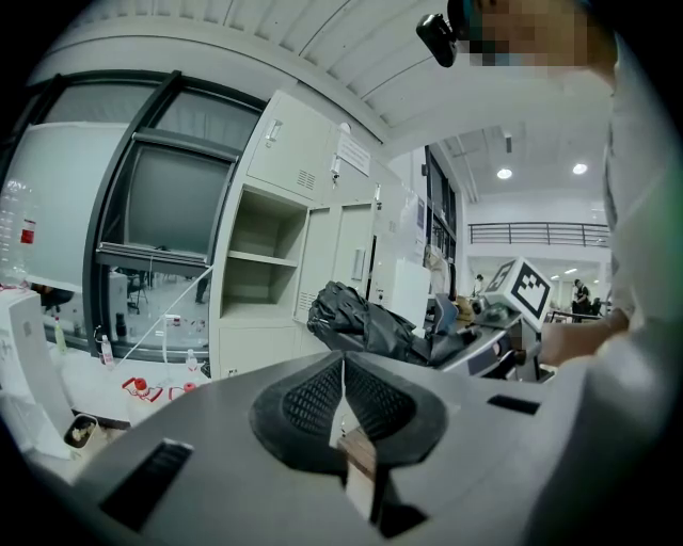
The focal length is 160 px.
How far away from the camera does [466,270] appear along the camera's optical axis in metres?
4.75

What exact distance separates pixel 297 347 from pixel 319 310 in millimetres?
484

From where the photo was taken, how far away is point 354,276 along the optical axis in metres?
0.47

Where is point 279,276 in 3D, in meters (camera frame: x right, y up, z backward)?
(-0.310, -0.024, -0.767)

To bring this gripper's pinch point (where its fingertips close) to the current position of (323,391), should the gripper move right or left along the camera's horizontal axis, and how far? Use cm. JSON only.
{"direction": "left", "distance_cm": 1.8}

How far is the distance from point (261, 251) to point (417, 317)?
1190 millimetres

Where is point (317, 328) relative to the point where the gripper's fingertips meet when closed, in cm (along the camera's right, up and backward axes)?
(-3.7, -1.5, -7.6)

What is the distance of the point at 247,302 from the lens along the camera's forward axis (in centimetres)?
68.9

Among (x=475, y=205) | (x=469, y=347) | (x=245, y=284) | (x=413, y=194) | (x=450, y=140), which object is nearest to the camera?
(x=469, y=347)

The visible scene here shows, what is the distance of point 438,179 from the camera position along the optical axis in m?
3.85

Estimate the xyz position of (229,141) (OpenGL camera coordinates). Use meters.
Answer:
(-0.856, 1.006, -0.882)

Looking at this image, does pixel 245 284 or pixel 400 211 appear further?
pixel 400 211

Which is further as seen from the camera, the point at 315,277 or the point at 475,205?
the point at 475,205

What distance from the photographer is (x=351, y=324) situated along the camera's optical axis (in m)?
0.17

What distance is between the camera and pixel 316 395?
7.1 centimetres

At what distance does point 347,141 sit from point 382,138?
4.254ft

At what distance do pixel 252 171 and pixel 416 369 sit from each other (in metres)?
0.61

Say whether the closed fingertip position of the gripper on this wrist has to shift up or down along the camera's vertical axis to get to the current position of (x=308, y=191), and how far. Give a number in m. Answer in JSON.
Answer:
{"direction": "up", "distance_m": 0.362}

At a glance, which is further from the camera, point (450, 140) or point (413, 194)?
point (450, 140)

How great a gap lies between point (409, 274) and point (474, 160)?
5826 mm

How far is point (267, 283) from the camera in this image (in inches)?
34.75

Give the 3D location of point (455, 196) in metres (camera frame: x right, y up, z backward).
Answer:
(4.327, 2.878, -5.074)

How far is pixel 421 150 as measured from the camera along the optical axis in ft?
7.79

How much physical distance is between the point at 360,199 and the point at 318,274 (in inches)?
17.97

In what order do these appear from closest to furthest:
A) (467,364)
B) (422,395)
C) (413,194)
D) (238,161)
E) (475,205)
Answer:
(422,395), (467,364), (238,161), (413,194), (475,205)

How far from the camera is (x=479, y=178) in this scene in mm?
4240

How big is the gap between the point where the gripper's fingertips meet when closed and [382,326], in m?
0.07
